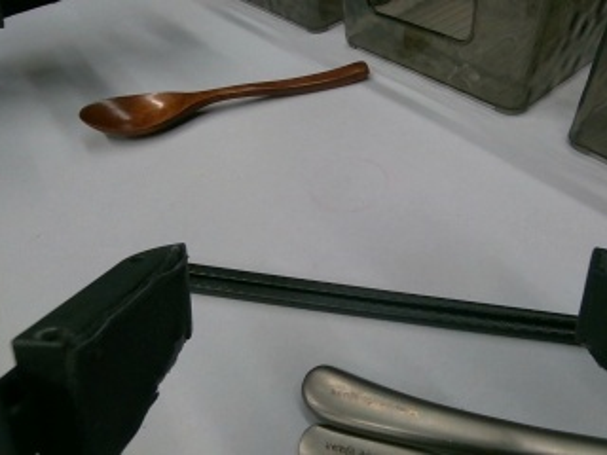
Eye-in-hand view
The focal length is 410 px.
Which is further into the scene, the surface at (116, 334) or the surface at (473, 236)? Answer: surface at (473, 236)
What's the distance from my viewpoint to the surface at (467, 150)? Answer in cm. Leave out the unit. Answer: 20.7
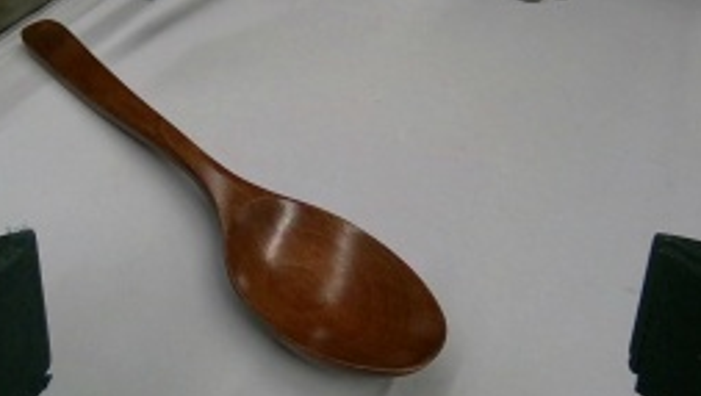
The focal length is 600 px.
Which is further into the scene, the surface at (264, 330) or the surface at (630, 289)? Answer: surface at (630, 289)
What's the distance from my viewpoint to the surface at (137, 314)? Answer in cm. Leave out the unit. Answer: 15.4
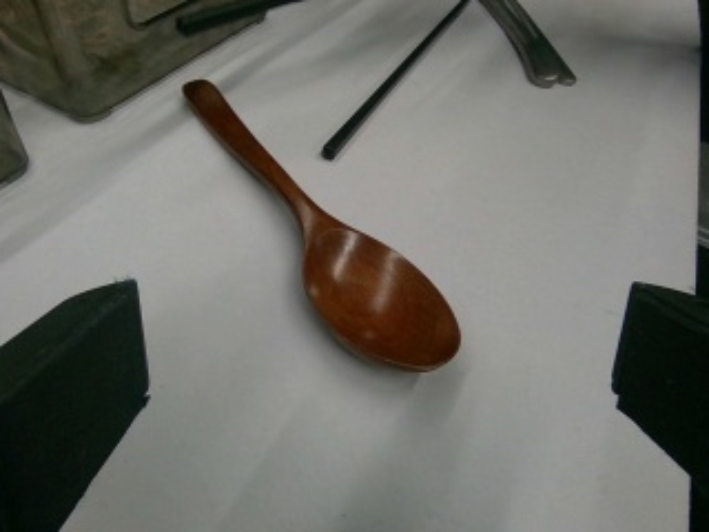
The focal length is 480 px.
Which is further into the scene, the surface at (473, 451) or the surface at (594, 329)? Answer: surface at (594, 329)
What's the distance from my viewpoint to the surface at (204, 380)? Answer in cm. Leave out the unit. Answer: 15.1
